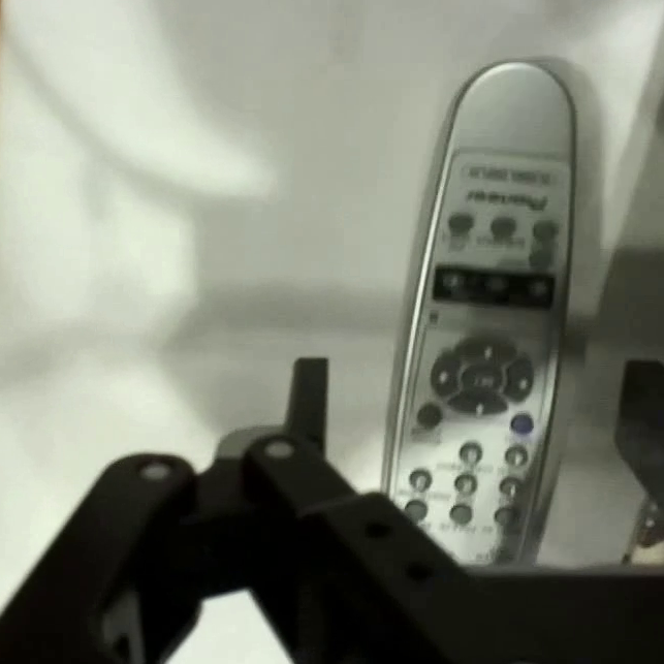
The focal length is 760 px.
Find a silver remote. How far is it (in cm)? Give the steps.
Location: (493, 320)
Endpoints: (407, 300), (565, 321)
Size in pixels = √((565 - 407)² + (321 - 300)²) = 159 px
True size ≈ 4.7 cm
Depth = focal length × true size / size in pixels = 760 × 4.7 / 159 = 22.5 cm
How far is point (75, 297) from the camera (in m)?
0.25
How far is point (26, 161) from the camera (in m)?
0.24
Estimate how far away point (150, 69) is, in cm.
23.5
